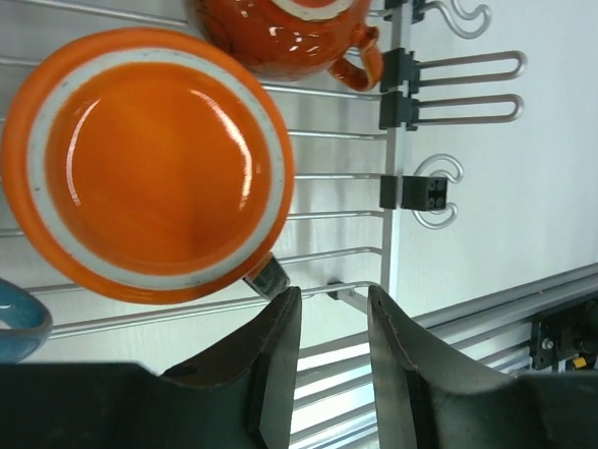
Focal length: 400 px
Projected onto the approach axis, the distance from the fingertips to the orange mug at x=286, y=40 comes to 3.1 inches.
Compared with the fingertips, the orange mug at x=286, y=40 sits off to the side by 0.8 inches to the left.
